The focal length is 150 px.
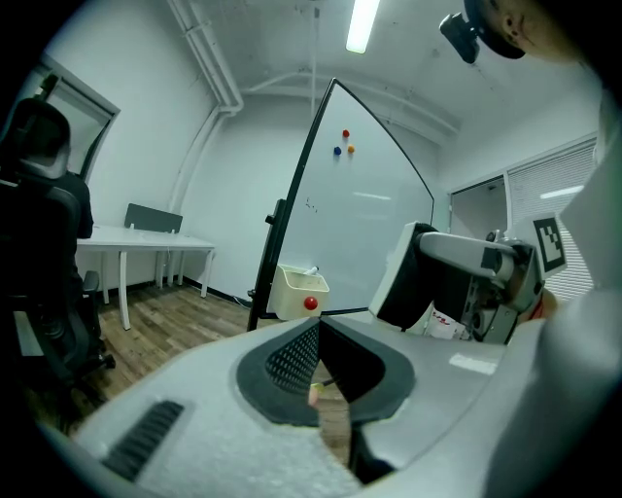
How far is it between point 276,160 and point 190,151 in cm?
127.5

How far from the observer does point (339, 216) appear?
1.572 ft

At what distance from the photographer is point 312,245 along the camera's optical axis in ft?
1.43

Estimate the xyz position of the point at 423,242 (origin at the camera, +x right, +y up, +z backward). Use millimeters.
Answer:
(105, 4, -123)

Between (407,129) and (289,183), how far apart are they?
2.33 meters

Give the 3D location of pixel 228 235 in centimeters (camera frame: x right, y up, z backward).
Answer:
(-118.0, 14.7, -186.1)

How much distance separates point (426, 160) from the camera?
6.335ft

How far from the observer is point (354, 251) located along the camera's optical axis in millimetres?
539

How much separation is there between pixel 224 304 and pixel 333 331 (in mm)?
2217

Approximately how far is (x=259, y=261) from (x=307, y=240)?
5.347ft

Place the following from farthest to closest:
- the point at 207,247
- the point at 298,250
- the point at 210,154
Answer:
the point at 210,154, the point at 207,247, the point at 298,250

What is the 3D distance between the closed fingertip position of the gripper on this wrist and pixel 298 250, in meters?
0.31

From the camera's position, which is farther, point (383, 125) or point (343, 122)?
point (383, 125)

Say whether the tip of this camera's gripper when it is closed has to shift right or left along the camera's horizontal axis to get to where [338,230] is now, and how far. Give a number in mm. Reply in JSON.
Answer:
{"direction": "right", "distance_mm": 73}

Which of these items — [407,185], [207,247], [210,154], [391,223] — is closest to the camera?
[391,223]

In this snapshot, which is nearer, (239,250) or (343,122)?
(343,122)

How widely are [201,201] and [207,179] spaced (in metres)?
0.35

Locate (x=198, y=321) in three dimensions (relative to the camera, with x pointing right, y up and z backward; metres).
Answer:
(-1.245, -0.809, -1.241)

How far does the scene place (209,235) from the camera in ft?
6.05

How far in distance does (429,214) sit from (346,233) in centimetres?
95.9

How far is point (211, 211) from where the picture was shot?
1.83 meters

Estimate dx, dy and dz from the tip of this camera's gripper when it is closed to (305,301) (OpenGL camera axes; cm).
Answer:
(-2.8, -7.0, -21.0)

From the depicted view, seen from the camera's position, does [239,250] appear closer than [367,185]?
No

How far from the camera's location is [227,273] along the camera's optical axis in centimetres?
187.3

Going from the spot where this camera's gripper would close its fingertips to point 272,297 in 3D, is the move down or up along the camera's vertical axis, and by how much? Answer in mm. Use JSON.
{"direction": "down", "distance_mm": 79}

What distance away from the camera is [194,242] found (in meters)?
1.52

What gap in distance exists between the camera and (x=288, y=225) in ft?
1.28
